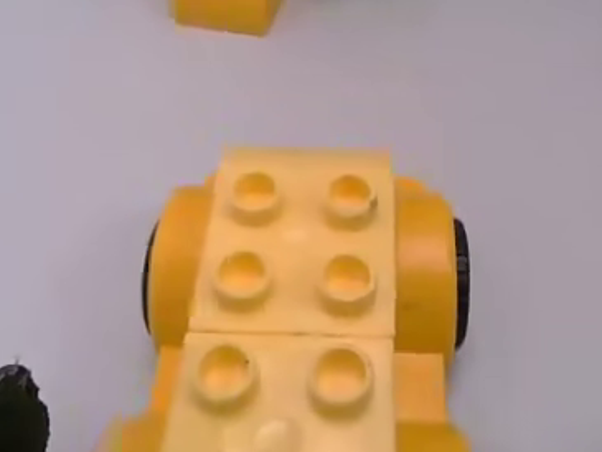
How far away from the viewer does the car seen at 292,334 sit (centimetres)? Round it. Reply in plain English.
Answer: Along the camera's viewing axis, the car seen at 292,334 is 10cm out.
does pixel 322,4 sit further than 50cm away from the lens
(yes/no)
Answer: No.
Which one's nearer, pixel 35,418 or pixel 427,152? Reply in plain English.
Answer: Of the two, pixel 35,418 and pixel 427,152, the one nearest the camera is pixel 35,418.
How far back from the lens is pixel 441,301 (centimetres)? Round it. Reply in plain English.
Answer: The camera sees pixel 441,301 at a depth of 11cm.
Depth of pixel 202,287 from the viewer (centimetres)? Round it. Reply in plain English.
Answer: Pixel 202,287 lies at roughly 10cm from the camera.
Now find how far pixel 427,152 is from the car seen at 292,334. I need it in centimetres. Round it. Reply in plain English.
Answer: The car seen at 292,334 and pixel 427,152 sit about 9cm from each other.
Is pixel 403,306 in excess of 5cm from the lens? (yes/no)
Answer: Yes.
